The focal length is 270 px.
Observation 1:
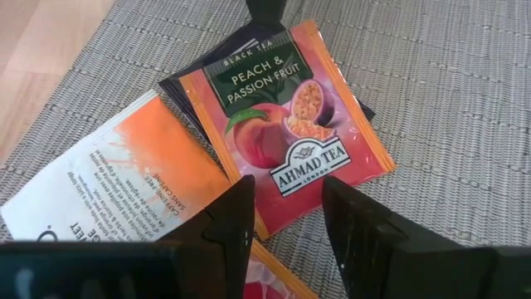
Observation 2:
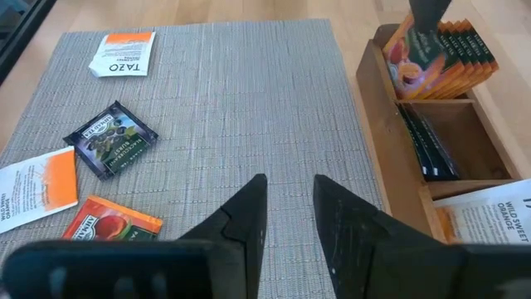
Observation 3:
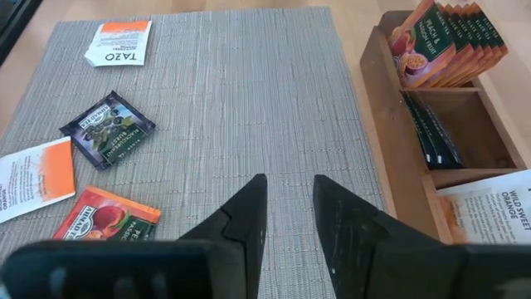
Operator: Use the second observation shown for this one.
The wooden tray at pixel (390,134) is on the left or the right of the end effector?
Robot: Right
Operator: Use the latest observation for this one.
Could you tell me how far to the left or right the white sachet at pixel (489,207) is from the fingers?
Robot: Right by 15.3 cm
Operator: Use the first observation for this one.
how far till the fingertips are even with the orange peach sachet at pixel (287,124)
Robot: About 1.3 cm
